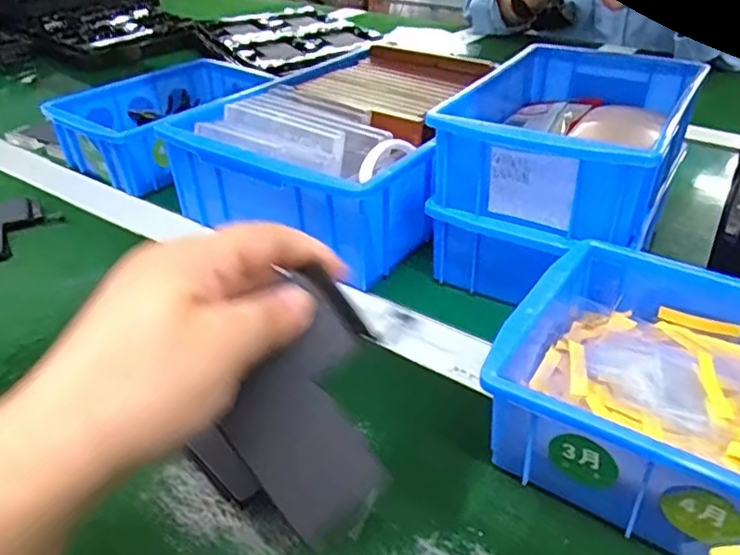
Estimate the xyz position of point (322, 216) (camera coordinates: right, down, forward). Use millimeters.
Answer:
(-32, -41, 410)

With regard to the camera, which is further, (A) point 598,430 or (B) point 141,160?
(B) point 141,160

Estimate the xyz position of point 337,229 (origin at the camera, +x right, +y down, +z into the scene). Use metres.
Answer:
(-0.022, -0.032, 0.408)

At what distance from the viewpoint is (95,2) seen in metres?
1.144

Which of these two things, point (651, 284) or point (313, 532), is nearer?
point (313, 532)

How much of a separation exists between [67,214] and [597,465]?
47.3 cm

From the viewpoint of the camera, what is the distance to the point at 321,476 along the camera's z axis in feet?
0.796

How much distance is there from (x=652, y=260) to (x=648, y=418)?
93mm

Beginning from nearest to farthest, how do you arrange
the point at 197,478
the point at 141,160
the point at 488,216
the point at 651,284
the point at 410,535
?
the point at 410,535, the point at 197,478, the point at 651,284, the point at 488,216, the point at 141,160

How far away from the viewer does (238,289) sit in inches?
8.66

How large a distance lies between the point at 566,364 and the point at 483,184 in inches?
4.81

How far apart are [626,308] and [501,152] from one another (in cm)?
11.3

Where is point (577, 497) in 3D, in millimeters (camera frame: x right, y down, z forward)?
(92, 98, 271)

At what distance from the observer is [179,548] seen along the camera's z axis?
0.873 ft

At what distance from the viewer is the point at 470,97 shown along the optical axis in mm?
397

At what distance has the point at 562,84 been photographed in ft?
1.625

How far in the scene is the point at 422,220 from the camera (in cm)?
44.8

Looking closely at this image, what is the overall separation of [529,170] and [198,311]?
22.7cm

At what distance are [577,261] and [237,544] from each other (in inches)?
8.69

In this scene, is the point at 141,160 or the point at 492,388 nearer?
the point at 492,388

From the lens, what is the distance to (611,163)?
0.323m

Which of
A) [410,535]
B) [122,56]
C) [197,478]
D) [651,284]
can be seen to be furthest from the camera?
[122,56]

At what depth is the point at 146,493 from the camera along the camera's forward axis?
0.290 meters
